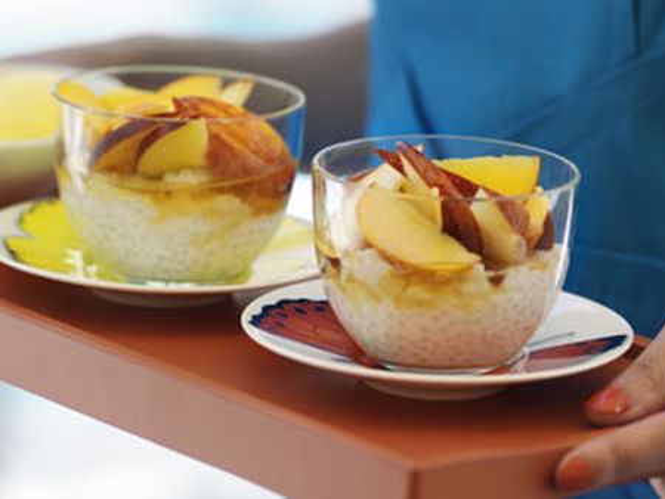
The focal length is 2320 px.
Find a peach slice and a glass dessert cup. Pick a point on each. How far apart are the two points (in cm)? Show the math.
Peach slice: pixel (408, 233), depth ≈ 86.1 cm
Glass dessert cup: pixel (441, 245), depth ≈ 86.1 cm
Offset in the image plane ≈ 1.3 cm
Depth offset = 86.1 - 86.1 = 0.0 cm
Total distance = √(offset in the image plane² + depth offset²) = √(1.3² + 0.0²) = 1.3 cm
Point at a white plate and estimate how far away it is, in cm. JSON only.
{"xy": [451, 384], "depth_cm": 87.4}
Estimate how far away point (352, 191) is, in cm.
88.1
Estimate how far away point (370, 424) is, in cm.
86.1
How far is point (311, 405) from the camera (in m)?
0.875
